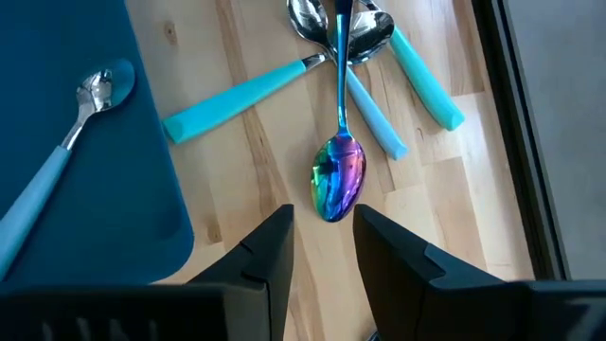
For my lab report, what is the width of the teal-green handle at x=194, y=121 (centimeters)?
It measures about 1.6 cm.

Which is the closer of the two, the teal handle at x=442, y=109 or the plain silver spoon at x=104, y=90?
That would be the plain silver spoon.

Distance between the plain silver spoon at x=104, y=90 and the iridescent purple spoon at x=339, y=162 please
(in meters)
approx 0.164 m

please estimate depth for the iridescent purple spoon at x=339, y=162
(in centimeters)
I'd estimate 21.9 cm.

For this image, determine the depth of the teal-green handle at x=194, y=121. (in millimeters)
Maybe 213 mm.

